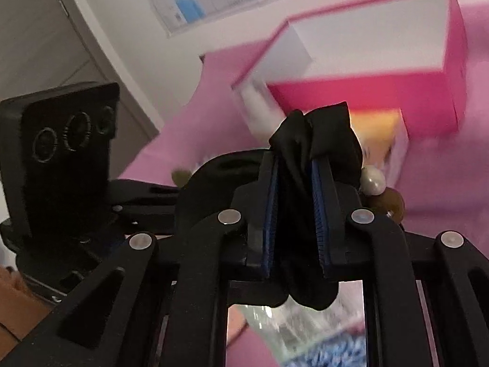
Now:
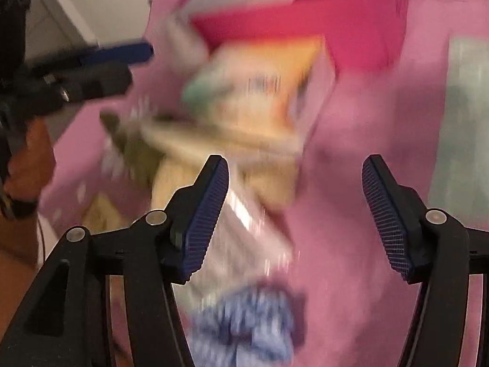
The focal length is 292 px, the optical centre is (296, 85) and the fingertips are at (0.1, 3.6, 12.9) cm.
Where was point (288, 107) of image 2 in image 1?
[378, 174]
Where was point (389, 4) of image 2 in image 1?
[456, 72]
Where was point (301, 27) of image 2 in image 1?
[376, 95]
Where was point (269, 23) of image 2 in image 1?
[346, 91]
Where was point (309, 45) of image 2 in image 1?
[389, 114]
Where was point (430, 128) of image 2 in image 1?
out of view
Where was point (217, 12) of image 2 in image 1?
[294, 80]
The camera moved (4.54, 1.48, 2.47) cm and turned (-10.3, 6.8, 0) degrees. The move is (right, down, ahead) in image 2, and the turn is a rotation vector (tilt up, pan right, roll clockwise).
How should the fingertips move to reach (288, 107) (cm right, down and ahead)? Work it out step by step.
In image 1: (378, 174)
Lens distortion: too large to triangulate
Depth ≈ 21.6 cm
Right of the camera = (x - centre x) * depth / focal length = (288 - 296) * 21.6 / 292 = -0.6 cm
Down from the camera = (y - centre y) * depth / focal length = (107 - 85) * 21.6 / 292 = 1.6 cm
Offset = (right, down, depth) - fingertips = (-0.6, 1.6, 21.6) - (0.1, 3.6, 12.9) = (-0.7, -2.0, 8.7) cm
Between the fingers? no
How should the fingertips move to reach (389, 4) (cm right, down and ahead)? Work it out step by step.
In image 1: (456, 72)
Lens distortion: too large to triangulate
Depth ≈ 24.8 cm
Right of the camera ≈ 8.5 cm
Down from the camera ≈ -7.3 cm
Offset = (right, down, depth) - fingertips = (8.5, -7.3, 24.8) - (0.1, 3.6, 12.9) = (8.4, -10.9, 11.9) cm
Between the fingers? no
